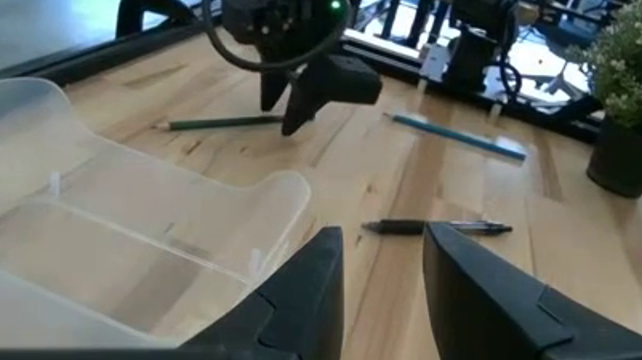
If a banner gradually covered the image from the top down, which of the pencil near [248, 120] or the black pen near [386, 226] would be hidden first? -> the pencil
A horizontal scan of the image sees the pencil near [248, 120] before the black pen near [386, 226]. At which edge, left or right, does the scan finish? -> right
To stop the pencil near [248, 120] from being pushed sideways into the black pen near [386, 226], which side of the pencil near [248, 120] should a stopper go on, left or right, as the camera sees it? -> right
